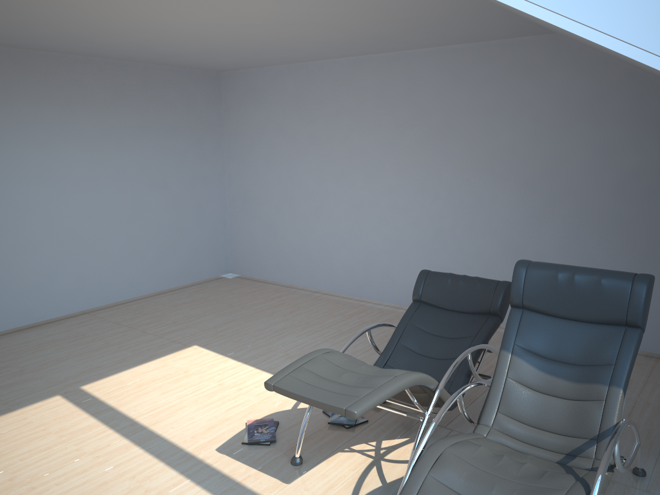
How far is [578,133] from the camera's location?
5.32m

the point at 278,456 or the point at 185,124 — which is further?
the point at 185,124

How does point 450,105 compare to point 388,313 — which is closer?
point 450,105

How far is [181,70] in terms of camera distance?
748 centimetres

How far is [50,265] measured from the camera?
6360mm

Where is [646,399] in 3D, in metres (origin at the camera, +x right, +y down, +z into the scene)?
(2.43, 1.17, 4.40)

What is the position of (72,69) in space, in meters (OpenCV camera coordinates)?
(-2.85, -1.97, 6.33)

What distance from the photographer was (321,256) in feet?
24.4

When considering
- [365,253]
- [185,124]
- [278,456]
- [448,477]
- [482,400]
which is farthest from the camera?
[185,124]

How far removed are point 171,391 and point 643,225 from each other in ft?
14.2

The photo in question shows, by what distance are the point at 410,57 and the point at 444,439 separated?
15.0 feet

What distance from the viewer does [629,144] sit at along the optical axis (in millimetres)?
5084

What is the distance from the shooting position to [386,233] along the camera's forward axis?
267 inches

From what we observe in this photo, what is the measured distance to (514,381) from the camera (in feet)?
10.6

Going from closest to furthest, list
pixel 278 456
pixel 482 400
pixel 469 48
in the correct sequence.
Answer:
pixel 278 456 → pixel 482 400 → pixel 469 48

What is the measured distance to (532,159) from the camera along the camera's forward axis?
221 inches

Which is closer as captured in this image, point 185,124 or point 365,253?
point 365,253

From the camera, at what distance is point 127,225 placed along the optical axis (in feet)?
23.2

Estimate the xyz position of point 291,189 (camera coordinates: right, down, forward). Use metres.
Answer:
(-0.52, -0.77, 7.57)

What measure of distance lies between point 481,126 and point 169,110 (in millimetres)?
3970

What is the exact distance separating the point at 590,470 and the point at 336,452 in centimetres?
155

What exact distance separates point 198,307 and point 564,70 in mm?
4766

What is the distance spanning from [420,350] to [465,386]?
1027mm
